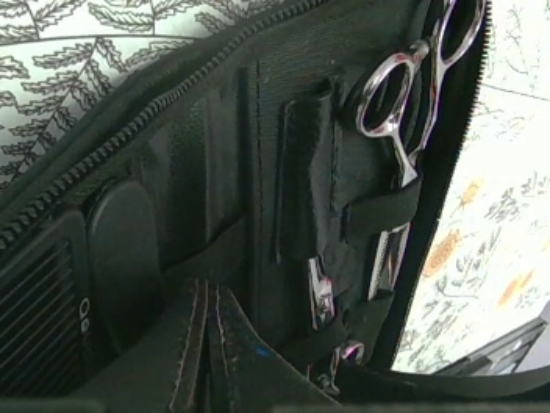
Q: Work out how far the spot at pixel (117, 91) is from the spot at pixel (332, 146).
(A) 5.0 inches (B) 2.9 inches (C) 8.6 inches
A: B
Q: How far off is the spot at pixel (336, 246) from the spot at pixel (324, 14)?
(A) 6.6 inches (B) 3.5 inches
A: B
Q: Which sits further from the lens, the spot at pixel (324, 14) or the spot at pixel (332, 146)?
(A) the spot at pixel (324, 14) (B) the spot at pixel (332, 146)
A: B
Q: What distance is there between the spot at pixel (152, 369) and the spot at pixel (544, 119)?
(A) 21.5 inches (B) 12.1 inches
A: B
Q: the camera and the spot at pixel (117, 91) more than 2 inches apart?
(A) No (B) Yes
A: B
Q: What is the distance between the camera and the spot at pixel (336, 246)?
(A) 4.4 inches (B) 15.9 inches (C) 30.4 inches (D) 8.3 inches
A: D
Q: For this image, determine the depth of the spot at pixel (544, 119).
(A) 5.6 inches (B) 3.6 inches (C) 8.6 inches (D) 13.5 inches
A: D
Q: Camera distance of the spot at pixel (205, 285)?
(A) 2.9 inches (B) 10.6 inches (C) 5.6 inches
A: C
